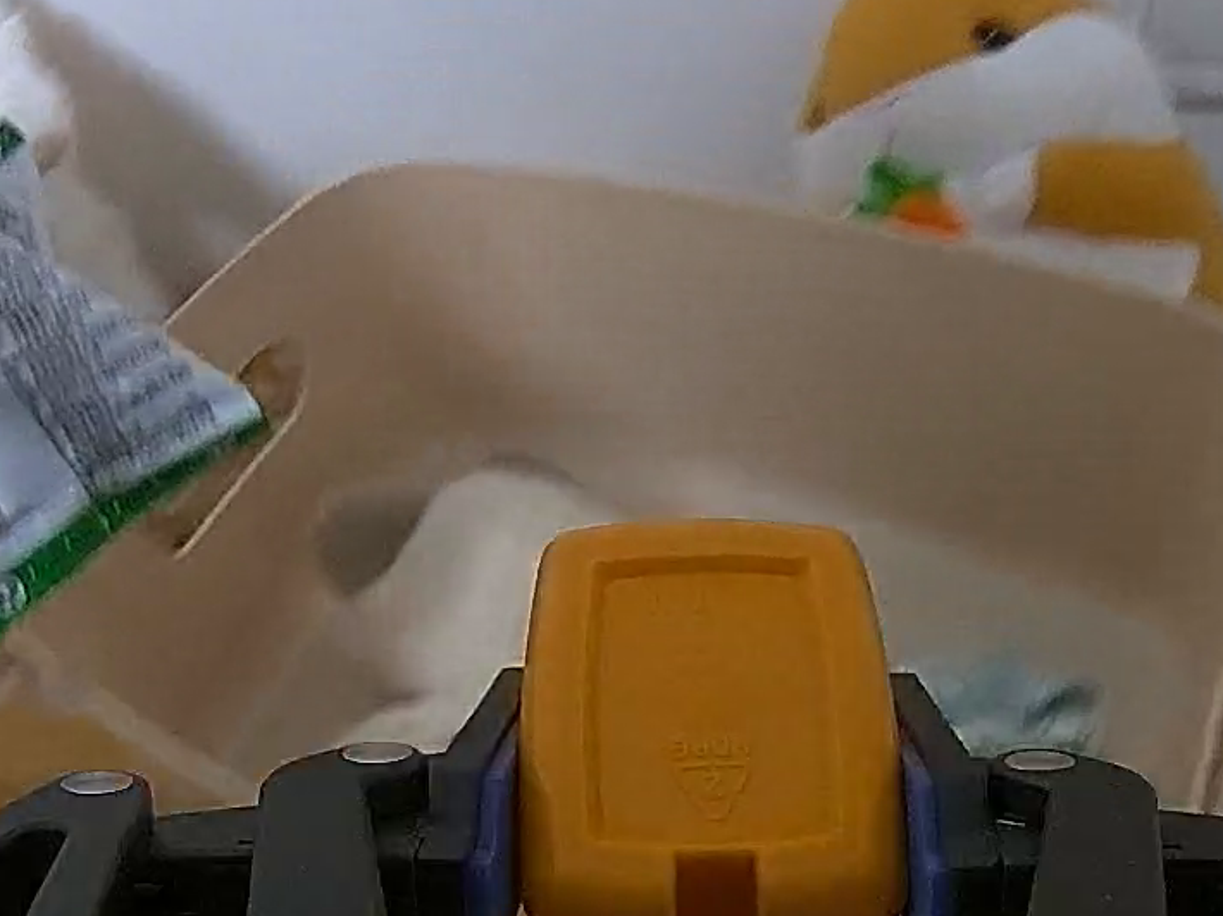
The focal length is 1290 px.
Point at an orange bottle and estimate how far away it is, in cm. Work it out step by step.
Pixel: (712, 717)
Endpoints: (519, 792), (901, 792)
Apparent size = 901 - 519 = 382 px
Actual size ~ 3.3 cm
Depth = focal length * actual size / apparent size = 1290 * 3.3 / 382 = 11.1 cm
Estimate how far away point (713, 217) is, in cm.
36.2
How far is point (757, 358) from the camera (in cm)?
38.6
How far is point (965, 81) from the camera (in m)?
0.35
